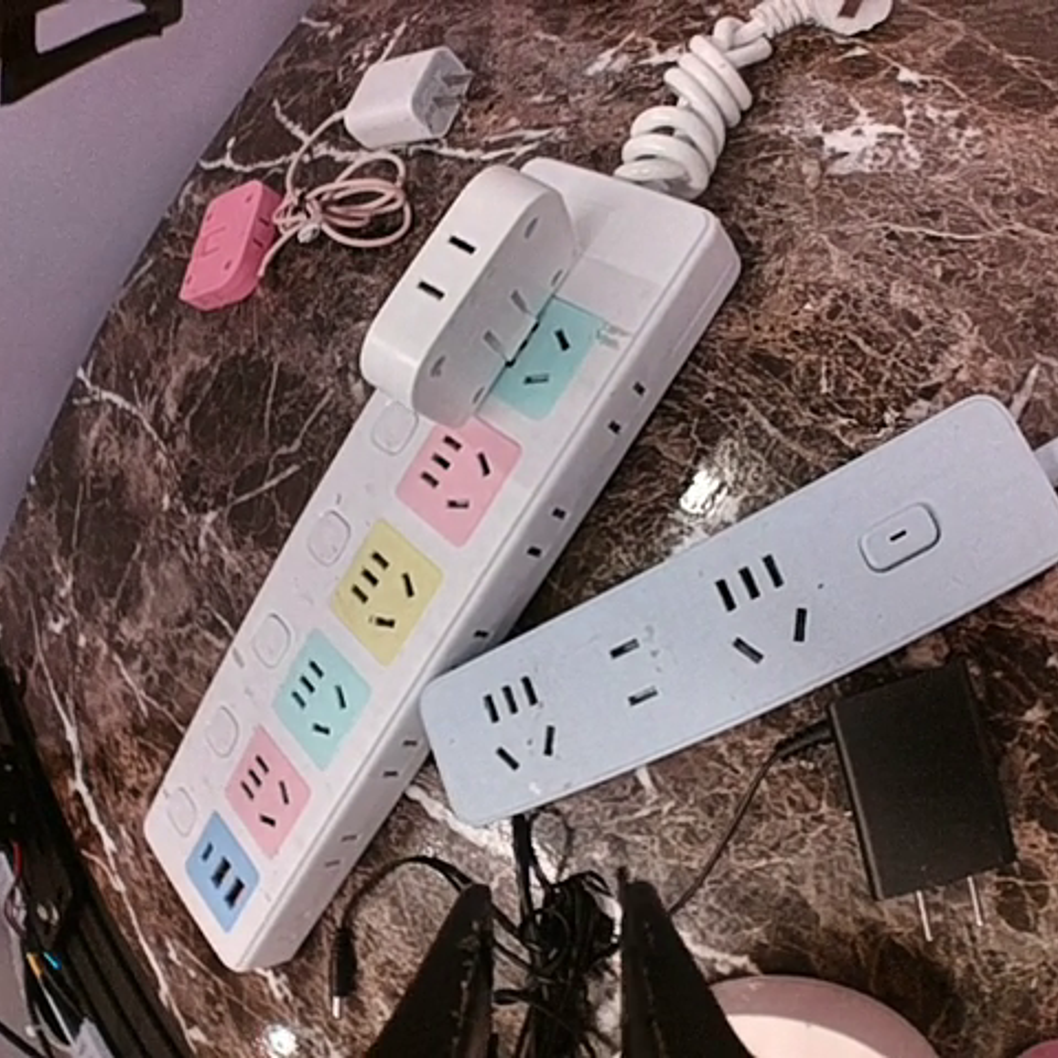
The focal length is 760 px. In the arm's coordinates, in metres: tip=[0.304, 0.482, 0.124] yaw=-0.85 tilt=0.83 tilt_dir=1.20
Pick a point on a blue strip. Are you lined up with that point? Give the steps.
Blue strip: pixel (750, 607)
Going straight down, the gripper lands at: (555, 913)
Gap right in the image ~ 0.011 m
Gap up in the image ~ 0.053 m
Image right, in the arm's axes = (cos(yaw), sin(yaw)) = (cos(-0.85), sin(-0.85)) = (0.660, -0.751)
Image up, in the arm's axes = (-sin(yaw), cos(yaw)) = (0.751, 0.660)
Move = gap right * image right + gap up * image up = 0.011 * (0.660, -0.751) + 0.053 * (0.751, 0.660) = (0.047, 0.027) m
Goal = tip + move = (0.304, 0.482) + (0.047, 0.027) = (0.351, 0.509) m
Length of the move = sqrt(0.047**2 + 0.027**2) = 0.054 m
Lined up (within 0.02 m)? 0.054 >= 0.02, so no
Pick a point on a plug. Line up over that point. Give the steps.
Plug: pixel (920, 776)
Going straight down, the gripper lands at: (555, 913)
Gap right in the image ~ 0.048 m
Gap up in the image ~ 0.011 m
Image right, in the arm's axes = (cos(yaw), sin(yaw)) = (cos(-0.85), sin(-0.85)) = (0.660, -0.751)
Image up, in the arm's axes = (-sin(yaw), cos(yaw)) = (0.751, 0.660)
Move = gap right * image right + gap up * image up = 0.048 * (0.660, -0.751) + 0.011 * (0.751, 0.660) = (0.040, -0.029) m
Goal = tip + move = (0.304, 0.482) + (0.040, -0.029) = (0.344, 0.453) m
Length of the move = sqrt(0.040**2 + (-0.029)**2) = 0.049 m
Lined up already (within 0.02 m)? 0.049 >= 0.02, so no
